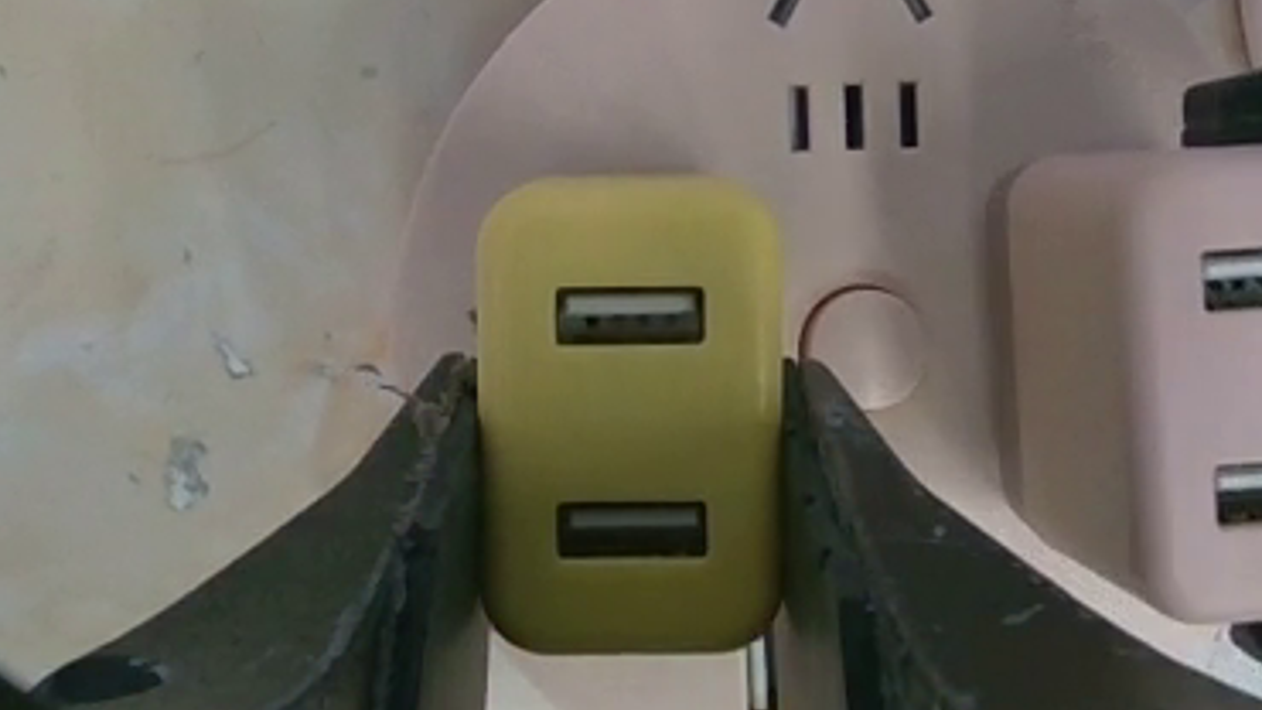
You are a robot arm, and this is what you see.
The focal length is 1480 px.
If I nudge the yellow plug located at (629, 411) closer to the pink plug located at (1215, 377), which way does it travel in the photo, left or right?
a: right
b: left
a
Poking the pink plug located at (1215, 377) so it drifts toward the round pink socket: right or left side, as the camera sees it?
a: right
b: left
a
To wedge a folded napkin into the gap between the round pink socket and the yellow plug located at (629, 411), which side of the round pink socket should it go against, from the camera's view: right or left?
a: left
b: right
a
